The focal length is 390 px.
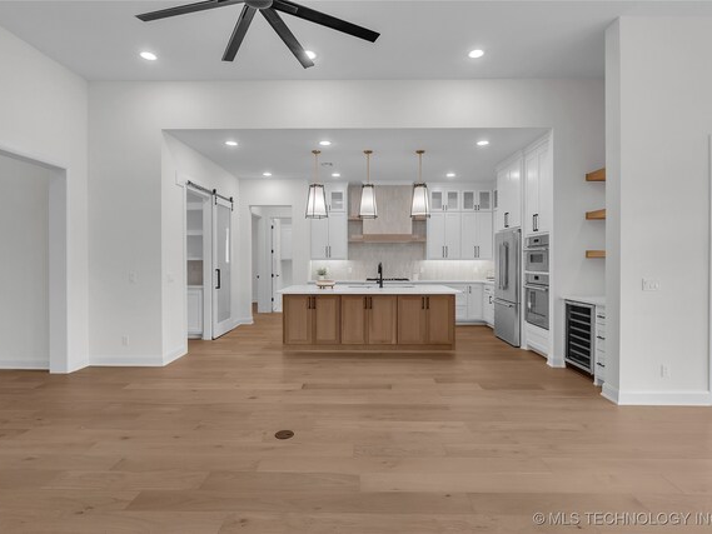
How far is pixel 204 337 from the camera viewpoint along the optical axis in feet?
21.1

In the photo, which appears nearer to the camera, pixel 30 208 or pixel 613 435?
pixel 613 435

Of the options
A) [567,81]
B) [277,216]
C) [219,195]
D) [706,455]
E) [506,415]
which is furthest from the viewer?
[277,216]

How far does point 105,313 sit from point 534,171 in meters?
5.69

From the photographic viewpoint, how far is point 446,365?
15.4 ft

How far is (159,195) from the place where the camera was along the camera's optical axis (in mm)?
4680

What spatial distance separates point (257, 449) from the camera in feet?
8.56

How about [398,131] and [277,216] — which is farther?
[277,216]

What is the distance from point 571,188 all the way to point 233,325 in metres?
6.09

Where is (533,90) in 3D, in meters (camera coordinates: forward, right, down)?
(4.54, 2.09, -2.08)

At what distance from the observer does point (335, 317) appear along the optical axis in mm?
5391

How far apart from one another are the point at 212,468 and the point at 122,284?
3.18 m

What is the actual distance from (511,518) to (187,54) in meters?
4.77

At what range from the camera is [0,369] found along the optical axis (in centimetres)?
457

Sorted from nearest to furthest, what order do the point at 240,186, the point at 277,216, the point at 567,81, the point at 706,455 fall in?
the point at 706,455
the point at 567,81
the point at 240,186
the point at 277,216

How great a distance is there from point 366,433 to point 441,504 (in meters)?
0.92

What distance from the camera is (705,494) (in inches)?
81.2

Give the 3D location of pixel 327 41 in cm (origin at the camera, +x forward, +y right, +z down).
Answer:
(377, -28, -219)

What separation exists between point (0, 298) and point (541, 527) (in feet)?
18.9

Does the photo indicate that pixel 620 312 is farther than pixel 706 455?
Yes

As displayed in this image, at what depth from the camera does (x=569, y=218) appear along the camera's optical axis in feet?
14.9

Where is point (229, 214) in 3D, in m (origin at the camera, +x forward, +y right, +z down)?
(7.27, -2.35, -0.98)

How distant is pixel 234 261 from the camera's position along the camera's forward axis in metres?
7.50
